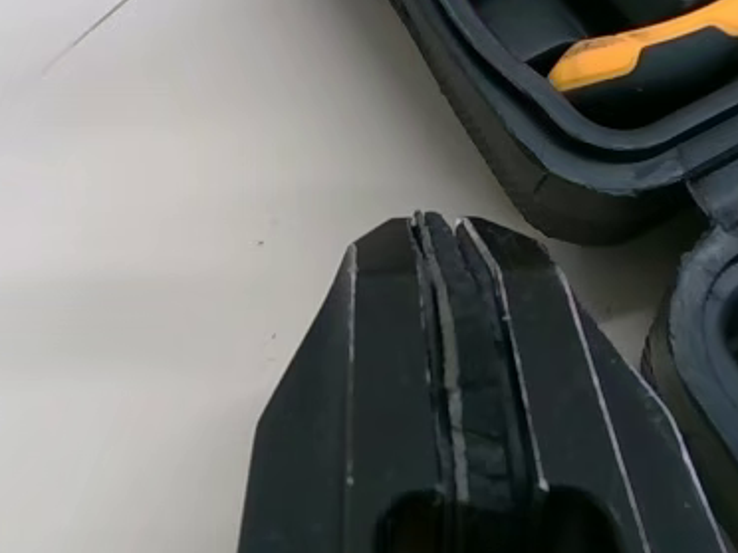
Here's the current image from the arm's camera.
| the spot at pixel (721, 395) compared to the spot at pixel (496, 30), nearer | the spot at pixel (721, 395) |
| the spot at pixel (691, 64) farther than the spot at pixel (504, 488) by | 0.063 m |
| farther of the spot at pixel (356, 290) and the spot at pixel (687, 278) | the spot at pixel (687, 278) |
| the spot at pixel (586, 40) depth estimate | 0.129 m |
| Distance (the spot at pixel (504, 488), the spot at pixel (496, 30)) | 0.098 m |
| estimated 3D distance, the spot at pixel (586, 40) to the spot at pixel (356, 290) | 0.081 m |
